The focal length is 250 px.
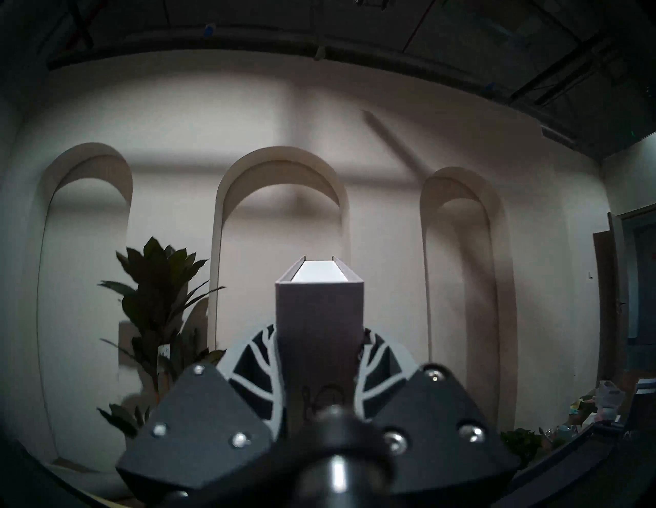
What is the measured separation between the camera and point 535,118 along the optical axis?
2258mm

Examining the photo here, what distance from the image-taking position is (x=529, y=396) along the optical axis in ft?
5.09

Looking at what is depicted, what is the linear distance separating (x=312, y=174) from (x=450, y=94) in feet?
4.57

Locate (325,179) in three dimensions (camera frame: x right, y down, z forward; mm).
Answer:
(30, -512, 1729)

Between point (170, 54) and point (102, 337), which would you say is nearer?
point (102, 337)

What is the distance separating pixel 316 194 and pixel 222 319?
1022 mm

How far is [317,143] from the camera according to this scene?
1571 mm

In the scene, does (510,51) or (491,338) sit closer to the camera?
(491,338)

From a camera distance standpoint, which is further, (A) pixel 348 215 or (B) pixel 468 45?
(B) pixel 468 45

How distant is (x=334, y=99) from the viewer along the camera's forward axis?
5.438 feet

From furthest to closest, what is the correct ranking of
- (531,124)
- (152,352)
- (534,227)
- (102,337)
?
(531,124), (534,227), (102,337), (152,352)

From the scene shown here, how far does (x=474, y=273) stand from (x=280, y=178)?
1.64 metres

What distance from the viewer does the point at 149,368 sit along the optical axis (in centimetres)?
105.1

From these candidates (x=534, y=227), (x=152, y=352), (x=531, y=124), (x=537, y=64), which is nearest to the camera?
(x=152, y=352)

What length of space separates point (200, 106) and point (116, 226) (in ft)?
3.05

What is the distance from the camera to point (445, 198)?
191.8 centimetres

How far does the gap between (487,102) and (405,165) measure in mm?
1237

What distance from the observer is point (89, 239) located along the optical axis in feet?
4.50

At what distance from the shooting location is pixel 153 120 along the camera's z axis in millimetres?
1398

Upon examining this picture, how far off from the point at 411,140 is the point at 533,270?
139.2 centimetres

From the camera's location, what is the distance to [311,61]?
168.7cm

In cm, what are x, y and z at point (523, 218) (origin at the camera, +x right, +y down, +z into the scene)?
(162.5, -26.8, 180.3)

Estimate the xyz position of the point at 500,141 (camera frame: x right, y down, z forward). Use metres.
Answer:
(1.534, -0.947, 1.908)
